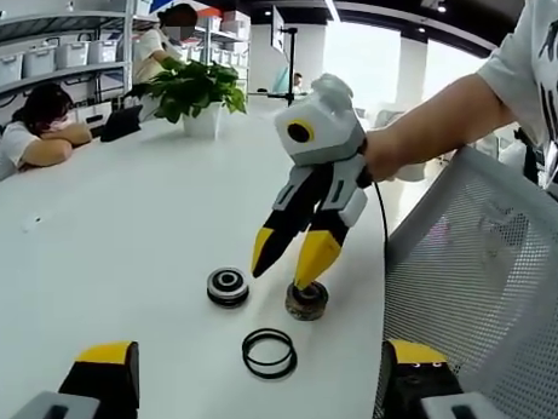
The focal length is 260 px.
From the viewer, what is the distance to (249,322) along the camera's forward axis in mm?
224

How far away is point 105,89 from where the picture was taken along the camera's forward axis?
2157mm

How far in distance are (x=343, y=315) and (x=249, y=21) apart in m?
5.639

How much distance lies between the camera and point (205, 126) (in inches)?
33.35

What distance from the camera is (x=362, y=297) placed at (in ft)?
0.855

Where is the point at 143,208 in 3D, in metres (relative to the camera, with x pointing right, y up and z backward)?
(-0.234, 0.004, -0.402)

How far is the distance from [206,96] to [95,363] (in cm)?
82.0

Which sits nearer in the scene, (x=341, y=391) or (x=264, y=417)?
(x=264, y=417)

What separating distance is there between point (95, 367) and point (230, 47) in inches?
193.09

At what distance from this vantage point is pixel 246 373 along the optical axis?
0.580 ft

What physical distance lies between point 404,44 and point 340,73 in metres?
1.588

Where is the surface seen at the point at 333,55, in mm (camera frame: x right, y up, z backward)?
(1129, 3201, -4536)

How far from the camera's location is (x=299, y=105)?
221 millimetres

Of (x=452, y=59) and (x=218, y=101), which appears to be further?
(x=452, y=59)

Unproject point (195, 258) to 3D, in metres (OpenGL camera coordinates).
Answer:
(-0.103, -0.059, -0.300)

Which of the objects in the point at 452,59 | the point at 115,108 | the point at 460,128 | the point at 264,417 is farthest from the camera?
the point at 452,59

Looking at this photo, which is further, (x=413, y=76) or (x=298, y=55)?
(x=298, y=55)

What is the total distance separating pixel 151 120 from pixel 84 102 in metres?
1.678

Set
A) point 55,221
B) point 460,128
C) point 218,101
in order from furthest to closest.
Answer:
point 218,101
point 55,221
point 460,128

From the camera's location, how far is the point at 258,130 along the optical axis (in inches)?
38.67

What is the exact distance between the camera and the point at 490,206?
0.693 ft

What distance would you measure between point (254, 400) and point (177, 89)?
855 millimetres

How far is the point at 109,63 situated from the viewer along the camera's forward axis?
1659 millimetres
